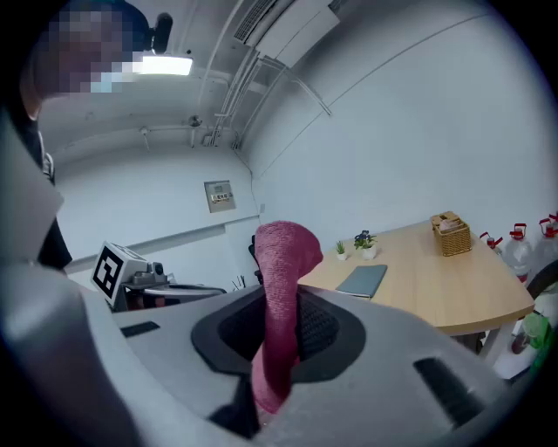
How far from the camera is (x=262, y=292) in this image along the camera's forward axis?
8.6 centimetres

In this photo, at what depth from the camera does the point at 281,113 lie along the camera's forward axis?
169.2 cm

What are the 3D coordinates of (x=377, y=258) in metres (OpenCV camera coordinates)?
(0.526, 0.213, 0.586)

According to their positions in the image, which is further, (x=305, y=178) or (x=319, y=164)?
(x=305, y=178)

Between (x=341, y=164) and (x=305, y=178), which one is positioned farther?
(x=305, y=178)

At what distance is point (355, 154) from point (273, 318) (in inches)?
56.50

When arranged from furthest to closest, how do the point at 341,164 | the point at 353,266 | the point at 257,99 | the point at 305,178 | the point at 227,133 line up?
the point at 227,133 > the point at 257,99 > the point at 305,178 > the point at 341,164 > the point at 353,266

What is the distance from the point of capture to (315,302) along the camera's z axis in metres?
0.07

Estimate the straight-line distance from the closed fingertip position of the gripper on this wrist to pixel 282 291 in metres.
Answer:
0.03

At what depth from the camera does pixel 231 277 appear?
2.05 metres

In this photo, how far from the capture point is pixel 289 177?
6.108ft

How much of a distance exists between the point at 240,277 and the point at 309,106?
276.1cm

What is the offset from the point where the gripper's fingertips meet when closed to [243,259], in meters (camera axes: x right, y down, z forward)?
(-0.626, 0.663, 2.095)

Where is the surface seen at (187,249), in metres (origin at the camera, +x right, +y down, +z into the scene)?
(-1.445, 0.475, 1.785)

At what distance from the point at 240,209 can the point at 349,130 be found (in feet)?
6.92

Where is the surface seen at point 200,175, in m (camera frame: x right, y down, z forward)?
(-1.452, -0.790, 2.108)

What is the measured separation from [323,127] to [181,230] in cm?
239.2

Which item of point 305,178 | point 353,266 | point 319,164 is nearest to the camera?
point 353,266

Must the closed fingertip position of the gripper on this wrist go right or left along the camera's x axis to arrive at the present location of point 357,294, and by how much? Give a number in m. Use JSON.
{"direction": "right", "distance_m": 0.280}

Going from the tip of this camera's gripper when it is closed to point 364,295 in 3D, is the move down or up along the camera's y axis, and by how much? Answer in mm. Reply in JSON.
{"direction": "down", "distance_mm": 208}

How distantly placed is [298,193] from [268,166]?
0.82 metres

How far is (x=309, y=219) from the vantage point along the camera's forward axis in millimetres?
1722

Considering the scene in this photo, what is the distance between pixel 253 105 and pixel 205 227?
2.34m

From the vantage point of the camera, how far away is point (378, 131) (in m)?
0.86

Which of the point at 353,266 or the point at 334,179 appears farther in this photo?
the point at 334,179

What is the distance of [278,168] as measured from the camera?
79.28 inches

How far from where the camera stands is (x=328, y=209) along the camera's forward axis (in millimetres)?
1467
